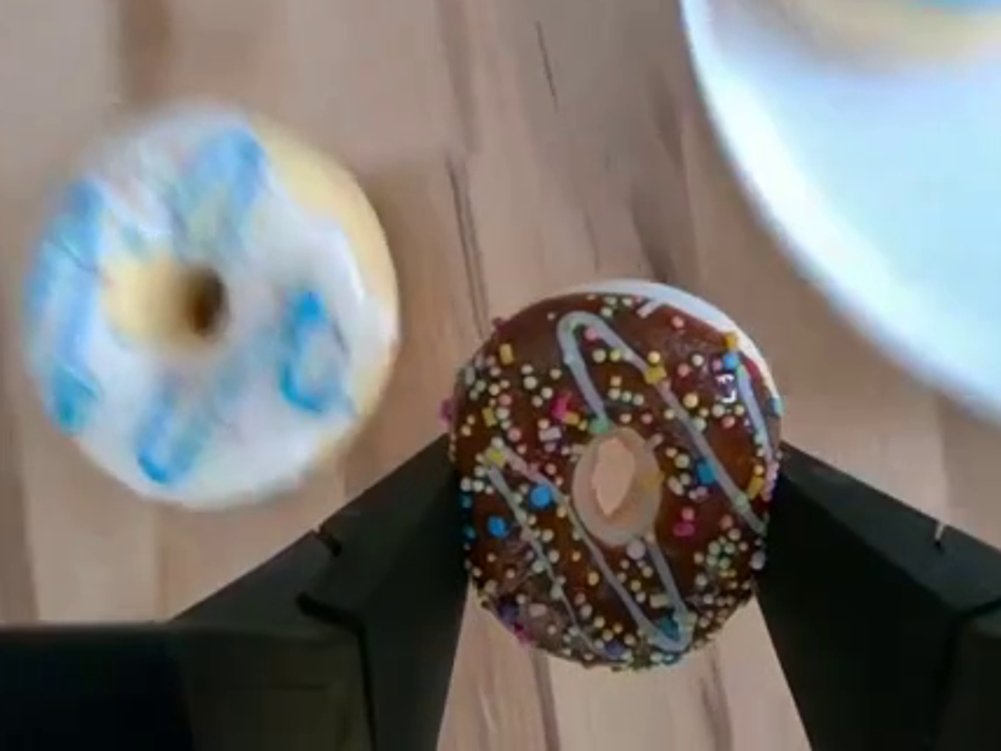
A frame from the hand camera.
Does the right side of the frame lie nearer to the white donut @ (213, 286) than the left side does?
no

Does the chocolate donut @ (613, 408) need a bigger clear spot on the shelf than the white donut @ (213, 286) before the robot sets it down?
no

Which direction, right or left, must x grow across the image so that the chocolate donut @ (613, 408) gets a smaller x than the white donut @ (213, 286)?
left

If the true camera distance of the chocolate donut @ (613, 408) were mistakenly recorded as the distance of the white donut @ (213, 286), would the recorded value for the white donut @ (213, 286) be too low or too high?
too low

If a photographer sorted just the white donut @ (213, 286) and the chocolate donut @ (613, 408) into near and far layers, would the white donut @ (213, 286) go in the foreground or the background?
the background

When sorting by increasing size, is it an error if the chocolate donut @ (613, 408) comes earlier than the white donut @ (213, 286)?
no

